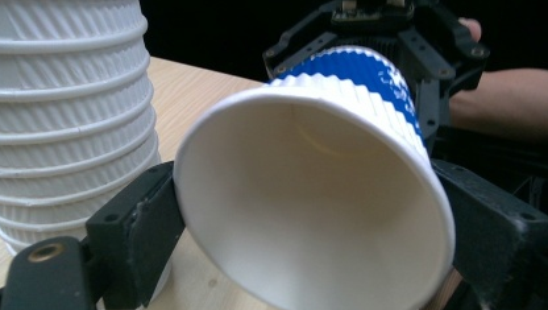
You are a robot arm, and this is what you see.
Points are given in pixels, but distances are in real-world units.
**Question:** distance between the point at column 374, row 263 and the point at column 431, row 66?
**Answer:** 4.0 inches.

**Question:** Estimate depth: the point at column 428, row 89.
**Answer:** 4.9 inches.

**Question:** Which of the point at column 385, row 292 and the point at column 431, row 66 is the camera farther from?
**Answer:** The point at column 431, row 66.

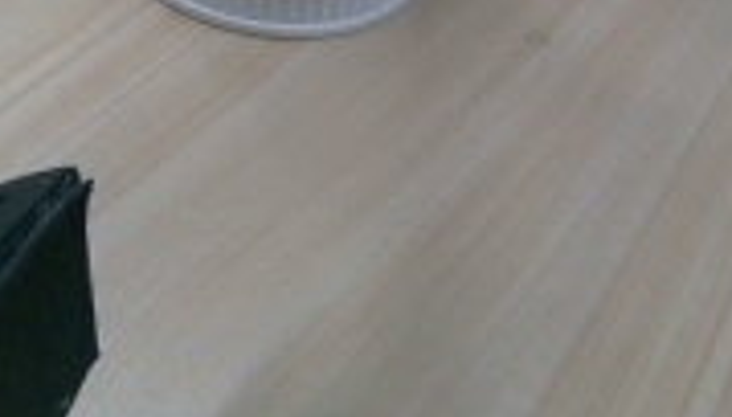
**Question:** distance between the point at column 181, row 51 and the point at column 709, row 6?
**Answer:** 5.6 inches.

**Question:** Estimate depth: the point at column 206, row 304.
**Answer:** 5.9 inches.

**Question:** Which of the point at column 267, row 406 and the point at column 181, row 51 is the camera farther from?
**Answer:** The point at column 181, row 51.

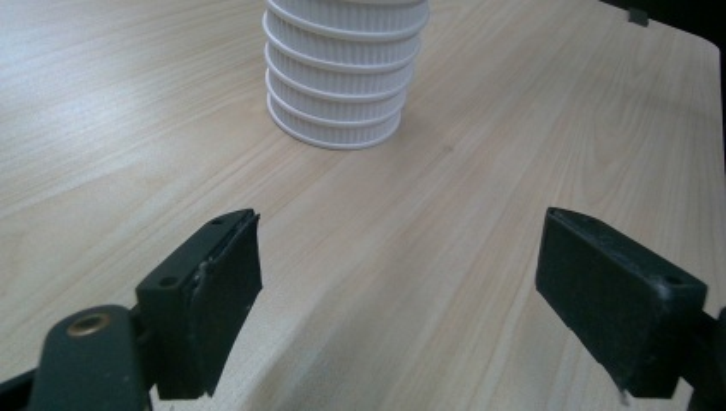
**Question:** distance between the point at column 76, row 250 and the point at column 297, row 134?
**Answer:** 4.2 inches.

**Question:** Estimate depth: the point at column 297, row 134.
**Answer:** 7.6 inches.

**Question:** Which of the point at column 257, row 69 and the point at column 76, row 250 is the camera farther from?
**Answer:** The point at column 257, row 69.

